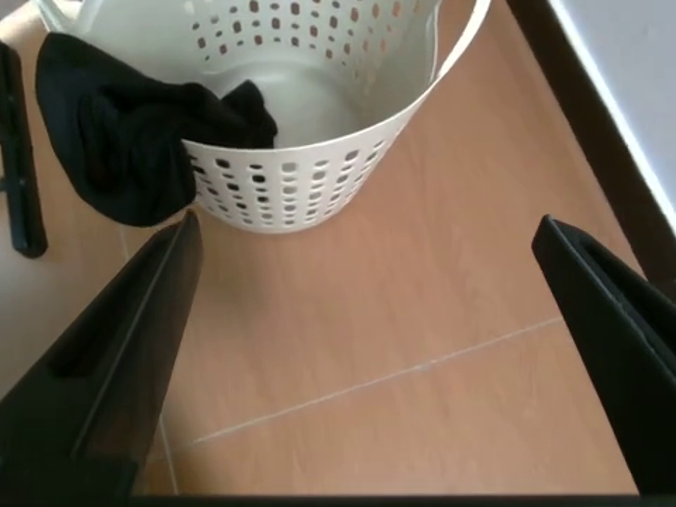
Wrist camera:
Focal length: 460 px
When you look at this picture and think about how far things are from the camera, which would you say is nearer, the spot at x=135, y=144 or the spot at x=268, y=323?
The spot at x=135, y=144.

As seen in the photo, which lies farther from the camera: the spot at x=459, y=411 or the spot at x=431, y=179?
The spot at x=431, y=179.

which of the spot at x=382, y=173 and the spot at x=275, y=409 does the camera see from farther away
The spot at x=382, y=173.

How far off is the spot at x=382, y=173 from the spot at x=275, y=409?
Approx. 42.8 centimetres.

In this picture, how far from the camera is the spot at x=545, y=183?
Approx. 83.4 centimetres.

